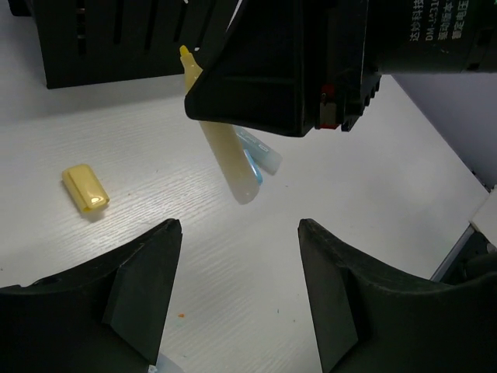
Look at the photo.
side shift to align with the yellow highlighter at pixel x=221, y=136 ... left 0.5 in
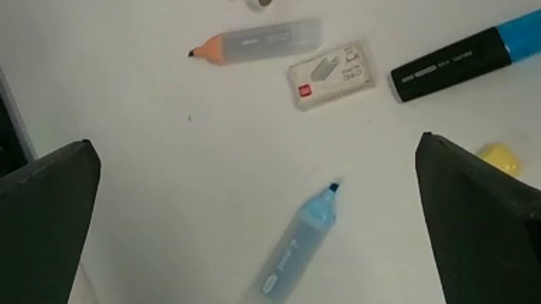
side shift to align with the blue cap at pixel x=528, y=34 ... right 6.4 in
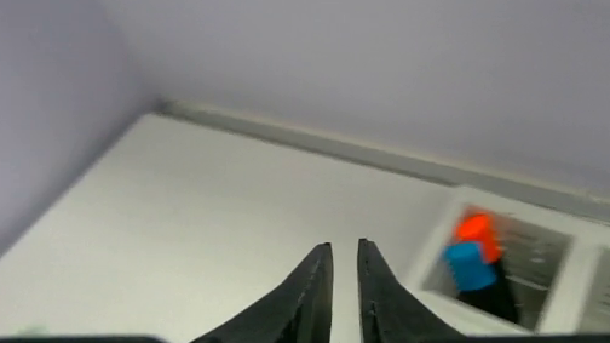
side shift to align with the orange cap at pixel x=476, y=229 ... right 3.3 in
